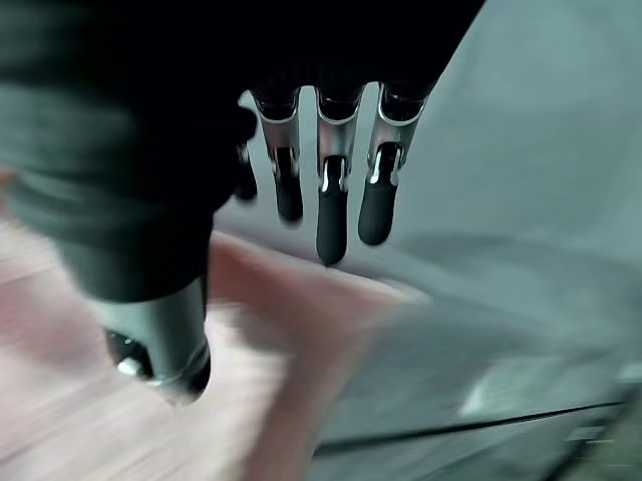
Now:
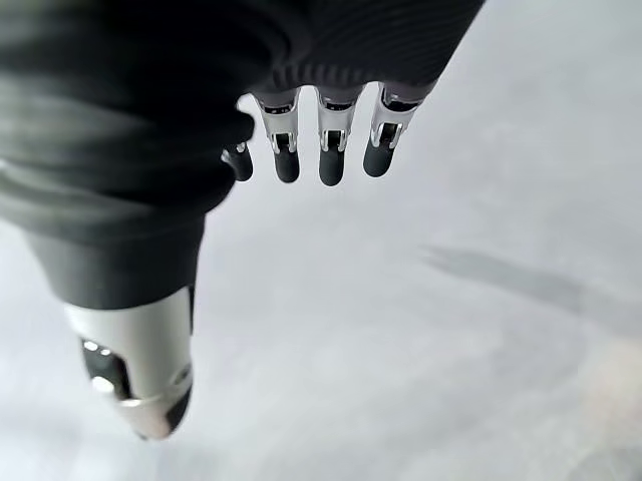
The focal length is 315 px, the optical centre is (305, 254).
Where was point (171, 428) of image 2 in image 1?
on the gripper
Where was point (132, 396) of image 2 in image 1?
on the gripper
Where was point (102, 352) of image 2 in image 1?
on the gripper
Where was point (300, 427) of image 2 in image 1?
hidden
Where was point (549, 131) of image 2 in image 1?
out of view
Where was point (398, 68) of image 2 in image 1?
on the gripper
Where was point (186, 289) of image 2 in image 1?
on the gripper
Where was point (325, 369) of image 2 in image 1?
hidden
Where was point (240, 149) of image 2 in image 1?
on the gripper
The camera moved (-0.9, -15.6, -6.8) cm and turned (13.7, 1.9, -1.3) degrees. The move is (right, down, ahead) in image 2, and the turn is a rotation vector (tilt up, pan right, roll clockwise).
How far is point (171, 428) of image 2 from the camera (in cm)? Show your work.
Same point in image 1: it moves with the camera, so can't triangulate
Depth by eye ≈ 9.4 cm
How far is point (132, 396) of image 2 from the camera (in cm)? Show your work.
Same point in image 1: it moves with the camera, so can't triangulate
Depth by eye ≈ 8.0 cm
